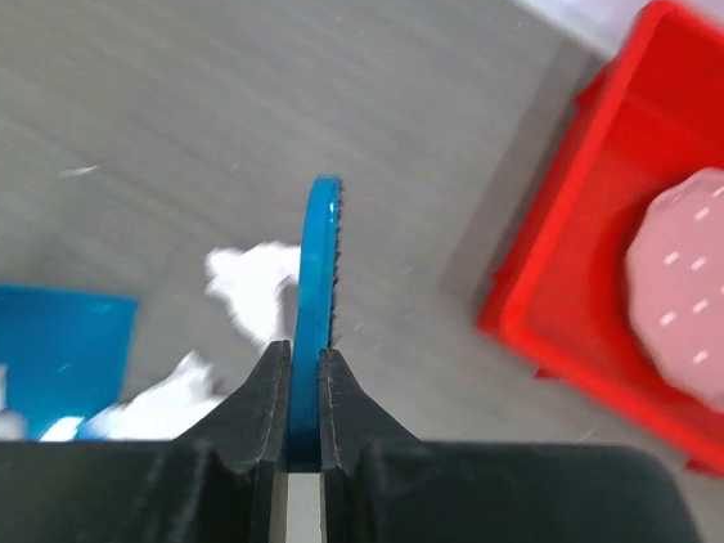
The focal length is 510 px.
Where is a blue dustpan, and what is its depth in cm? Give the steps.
Location: (59, 340)
Edge pixels: (21, 413), (38, 287)
Size in pixels = sqrt((38 - 21)**2 + (413 - 287)**2) = 127 px
Real size ~ 8.6 cm
Depth = focal length * real size / size in pixels = 510 * 8.6 / 127 = 34.5 cm
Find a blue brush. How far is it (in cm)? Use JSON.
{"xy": [319, 237], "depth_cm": 15.2}
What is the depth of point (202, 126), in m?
0.381
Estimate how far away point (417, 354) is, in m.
0.382
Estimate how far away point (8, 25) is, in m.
0.369
